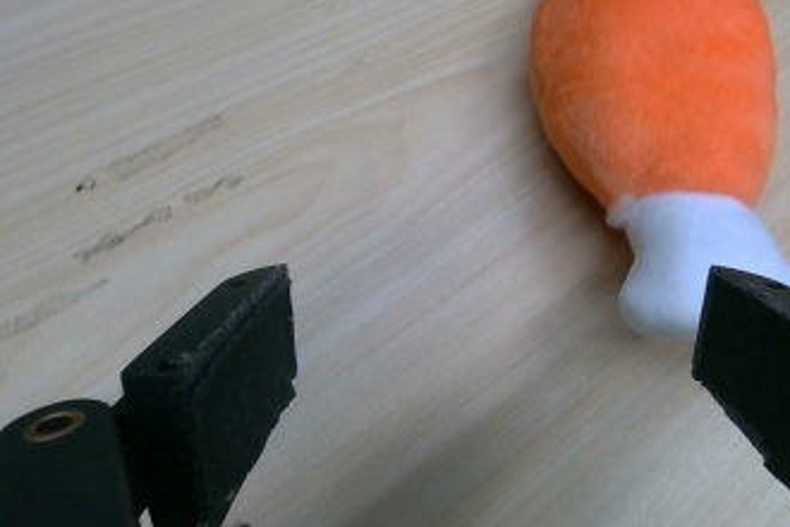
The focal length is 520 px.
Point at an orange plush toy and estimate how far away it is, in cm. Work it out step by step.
Pixel: (652, 51)
Opposite edges: (565, 163), (774, 136)
Span in pixels = sqrt((774 - 565)**2 + (163 - 136)**2) = 211 px
Real span ~ 5.7 cm
Depth = focal length * real span / span in pixels = 520 * 5.7 / 211 = 14.0 cm
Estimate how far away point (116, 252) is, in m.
0.156
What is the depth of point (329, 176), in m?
0.174
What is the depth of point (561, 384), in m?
0.148
